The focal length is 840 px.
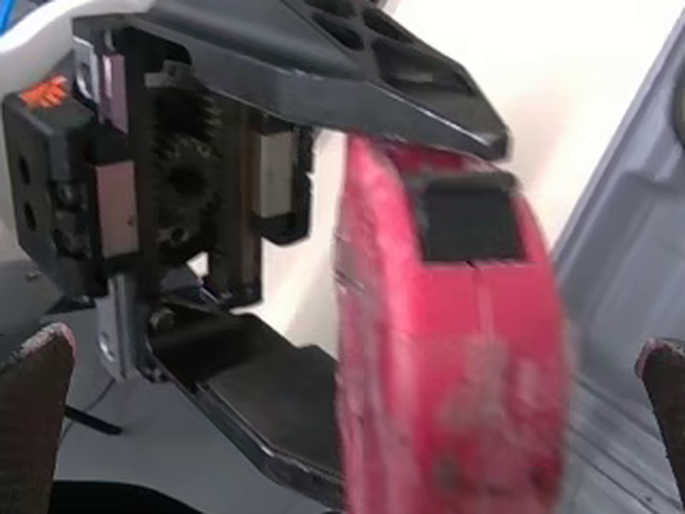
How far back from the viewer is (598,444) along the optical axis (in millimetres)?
225

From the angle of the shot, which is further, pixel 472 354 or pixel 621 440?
pixel 621 440

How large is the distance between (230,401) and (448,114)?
0.084m

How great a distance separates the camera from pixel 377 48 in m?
0.117

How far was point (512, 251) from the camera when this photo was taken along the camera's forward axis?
0.300 ft

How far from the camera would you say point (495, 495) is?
0.087 metres

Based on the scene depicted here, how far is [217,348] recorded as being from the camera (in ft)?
0.601

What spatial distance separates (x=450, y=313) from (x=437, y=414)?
10mm

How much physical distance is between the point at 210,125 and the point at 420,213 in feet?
0.312

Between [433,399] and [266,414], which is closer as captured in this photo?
[433,399]

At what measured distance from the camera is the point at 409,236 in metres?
0.091

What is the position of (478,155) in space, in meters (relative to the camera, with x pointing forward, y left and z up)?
(0.101, -0.016, 0.012)

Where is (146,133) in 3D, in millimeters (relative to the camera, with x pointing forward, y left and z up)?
(163, 38, 24)

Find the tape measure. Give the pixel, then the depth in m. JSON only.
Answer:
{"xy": [448, 382], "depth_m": 0.085}

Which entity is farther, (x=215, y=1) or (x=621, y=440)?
(x=621, y=440)

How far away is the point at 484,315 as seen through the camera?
8.7cm

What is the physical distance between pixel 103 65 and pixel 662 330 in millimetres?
161

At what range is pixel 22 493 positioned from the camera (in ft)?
0.264
